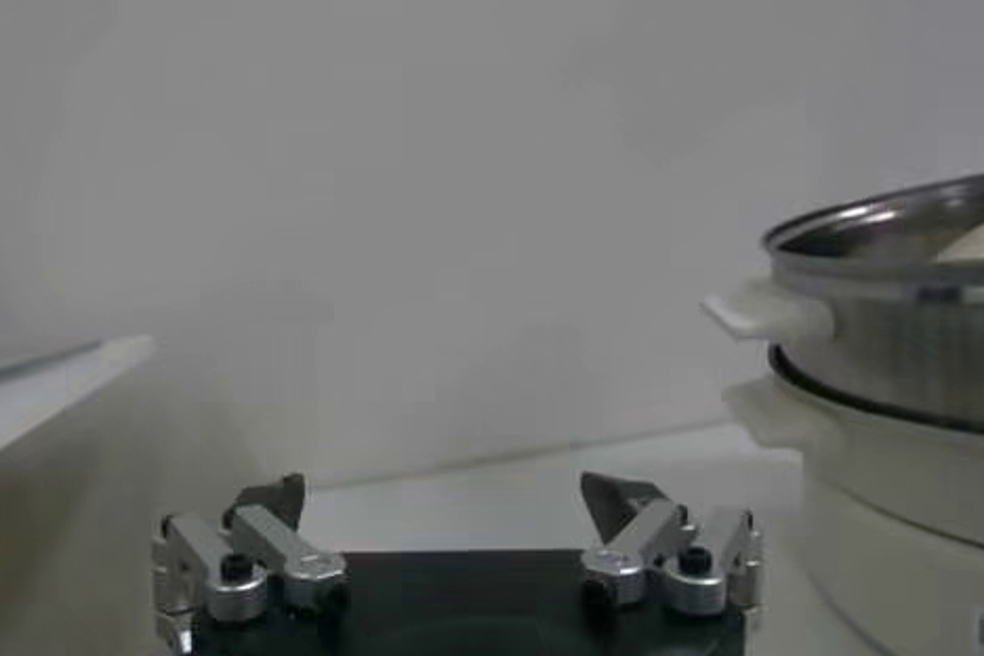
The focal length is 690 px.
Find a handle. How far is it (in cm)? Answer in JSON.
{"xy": [764, 314], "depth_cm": 35.0}
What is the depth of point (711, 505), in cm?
54.8
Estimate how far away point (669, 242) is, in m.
0.666
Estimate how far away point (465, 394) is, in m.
0.713
